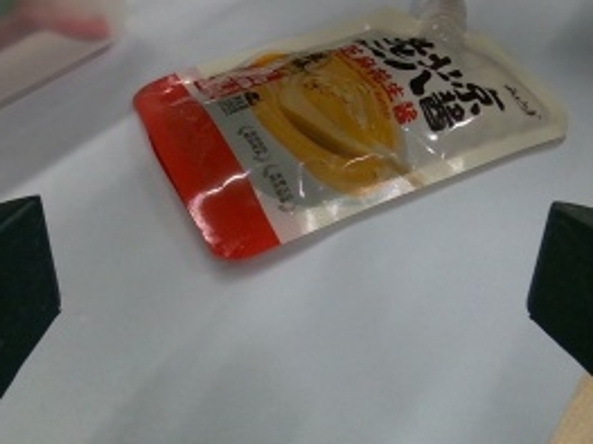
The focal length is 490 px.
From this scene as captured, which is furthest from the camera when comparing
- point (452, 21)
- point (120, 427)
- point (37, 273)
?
point (452, 21)

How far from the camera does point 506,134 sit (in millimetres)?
196

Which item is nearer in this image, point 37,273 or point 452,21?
point 37,273

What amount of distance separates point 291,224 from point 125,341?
63mm

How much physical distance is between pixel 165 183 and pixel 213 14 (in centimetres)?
10.3

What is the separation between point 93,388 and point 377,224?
0.11 m

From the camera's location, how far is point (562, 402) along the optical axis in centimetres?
14.9

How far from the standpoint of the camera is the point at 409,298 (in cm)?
16.1

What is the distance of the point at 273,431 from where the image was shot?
13.2cm

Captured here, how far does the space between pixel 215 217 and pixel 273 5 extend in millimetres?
135

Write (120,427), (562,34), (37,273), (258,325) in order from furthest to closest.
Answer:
(562,34), (258,325), (120,427), (37,273)

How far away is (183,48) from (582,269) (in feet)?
0.61

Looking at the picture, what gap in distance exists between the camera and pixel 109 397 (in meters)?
0.13

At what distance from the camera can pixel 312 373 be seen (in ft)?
0.47

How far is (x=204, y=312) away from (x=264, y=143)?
0.198ft

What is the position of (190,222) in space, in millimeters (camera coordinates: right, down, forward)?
(-37, 0, 166)

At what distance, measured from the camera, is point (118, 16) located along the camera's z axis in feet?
0.67

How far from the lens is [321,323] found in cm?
15.2

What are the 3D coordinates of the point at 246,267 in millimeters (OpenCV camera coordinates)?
(-17, 15, 159)

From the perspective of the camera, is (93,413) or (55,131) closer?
(93,413)

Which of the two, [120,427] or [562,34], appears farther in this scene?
[562,34]

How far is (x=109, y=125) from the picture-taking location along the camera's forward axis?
0.19 m

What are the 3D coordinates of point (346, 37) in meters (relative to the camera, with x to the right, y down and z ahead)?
(0.021, -0.082, 0.221)
